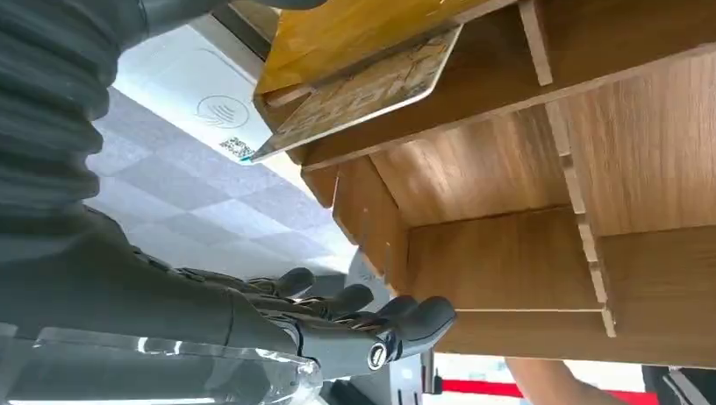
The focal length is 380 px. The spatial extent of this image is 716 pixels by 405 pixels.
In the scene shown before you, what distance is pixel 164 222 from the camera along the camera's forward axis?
2874mm

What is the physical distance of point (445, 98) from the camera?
0.14 metres

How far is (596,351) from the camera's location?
0.583 ft

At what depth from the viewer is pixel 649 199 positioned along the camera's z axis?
6.95 inches

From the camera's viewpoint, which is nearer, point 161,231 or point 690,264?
point 690,264

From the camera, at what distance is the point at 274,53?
163 mm

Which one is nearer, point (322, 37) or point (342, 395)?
point (322, 37)

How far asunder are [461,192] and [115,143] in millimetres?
2150

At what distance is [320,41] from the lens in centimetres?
14.3

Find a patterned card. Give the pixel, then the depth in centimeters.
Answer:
(368,89), 10.0 centimeters

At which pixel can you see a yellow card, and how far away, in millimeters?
(356, 29), 132 millimeters

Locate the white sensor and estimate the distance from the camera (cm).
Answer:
(197, 88), 20.8 cm

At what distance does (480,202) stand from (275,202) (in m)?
2.19

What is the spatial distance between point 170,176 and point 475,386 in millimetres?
1900

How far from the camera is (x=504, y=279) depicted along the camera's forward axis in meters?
0.19

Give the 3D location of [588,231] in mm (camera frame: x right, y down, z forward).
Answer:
(85, 11, 140)

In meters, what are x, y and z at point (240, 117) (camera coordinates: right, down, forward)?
(-0.070, -0.051, 0.227)

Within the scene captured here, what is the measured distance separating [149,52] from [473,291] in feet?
0.67

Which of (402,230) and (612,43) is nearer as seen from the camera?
(612,43)

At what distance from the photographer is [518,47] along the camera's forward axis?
0.419 ft
